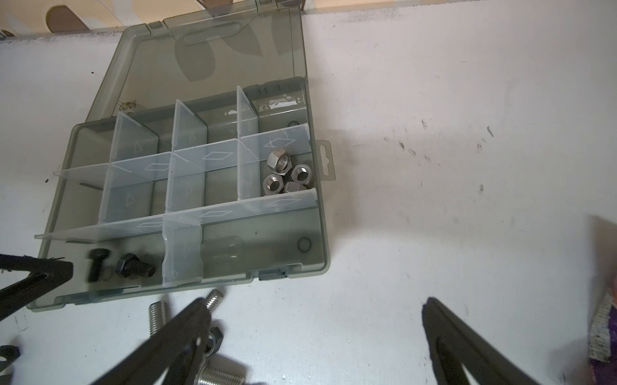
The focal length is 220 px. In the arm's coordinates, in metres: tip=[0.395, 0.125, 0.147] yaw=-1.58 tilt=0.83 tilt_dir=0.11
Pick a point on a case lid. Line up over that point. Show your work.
Case lid: pixel (187, 56)
Where the gripper would land: (329, 293)
Gap right in the picture ≈ -0.230 m
Gap up in the picture ≈ 0.338 m
Picture right, in the arm's axes = (cos(yaw), sin(yaw)) = (cos(-1.58), sin(-1.58)) = (-0.009, -1.000)
Picture up, in the arm's axes = (-sin(yaw), cos(yaw)) = (1.000, -0.009)
Move = gap right × picture right + gap up × picture up = -0.230 × (-0.009, -1.000) + 0.338 × (1.000, -0.009) = (0.340, 0.227) m
New position = tip + move = (0.395, 0.125) + (0.340, 0.227) = (0.735, 0.352) m
Distance to move = √(0.340² + 0.227²) = 0.409 m
Lined up already (within 0.02 m)? 0.409 ≥ 0.02, so no
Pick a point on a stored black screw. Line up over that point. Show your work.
Stored black screw: pixel (129, 265)
Where the gripper would land: (329, 293)
Gap right in the picture ≈ -0.224 m
Gap up in the picture ≈ 0.025 m
Picture right, in the arm's axes = (cos(yaw), sin(yaw)) = (cos(-1.58), sin(-1.58)) = (-0.009, -1.000)
Picture up, in the arm's axes = (-sin(yaw), cos(yaw)) = (1.000, -0.009)
Move = gap right × picture right + gap up × picture up = -0.224 × (-0.009, -1.000) + 0.025 × (1.000, -0.009) = (0.027, 0.224) m
New position = tip + move = (0.395, 0.125) + (0.027, 0.224) = (0.422, 0.349) m
Distance to move = √(0.027² + 0.224²) = 0.226 m
Lined up already (within 0.02 m)? 0.226 ≥ 0.02, so no
